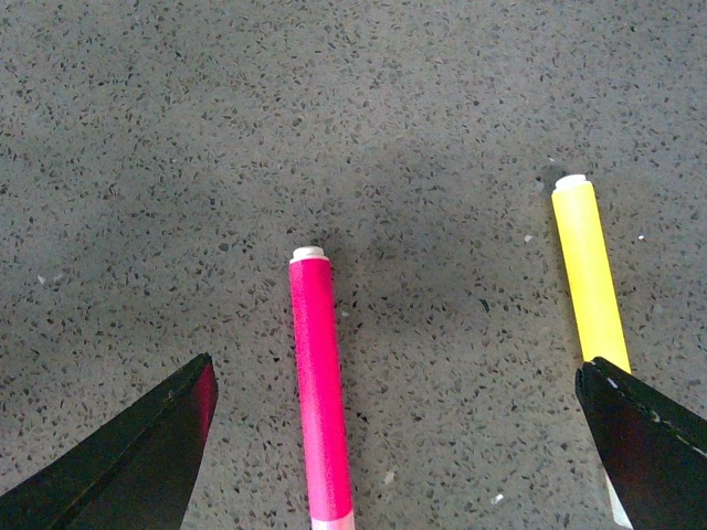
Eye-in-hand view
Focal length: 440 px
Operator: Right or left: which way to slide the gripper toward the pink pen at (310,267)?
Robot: left
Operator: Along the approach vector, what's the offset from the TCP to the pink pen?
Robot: 6.4 cm
